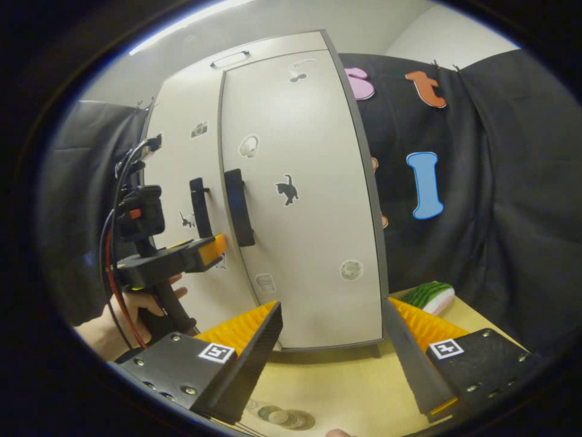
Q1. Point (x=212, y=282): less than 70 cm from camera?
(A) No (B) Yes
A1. (B)

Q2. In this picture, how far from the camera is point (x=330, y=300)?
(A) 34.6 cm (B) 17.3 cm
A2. (A)

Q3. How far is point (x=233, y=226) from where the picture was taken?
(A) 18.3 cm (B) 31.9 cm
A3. (B)

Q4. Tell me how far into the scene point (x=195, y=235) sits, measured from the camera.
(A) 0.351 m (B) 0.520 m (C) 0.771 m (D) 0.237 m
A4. (A)

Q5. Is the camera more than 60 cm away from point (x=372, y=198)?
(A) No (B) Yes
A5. (A)

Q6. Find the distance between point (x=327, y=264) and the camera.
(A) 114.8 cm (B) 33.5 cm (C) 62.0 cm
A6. (B)

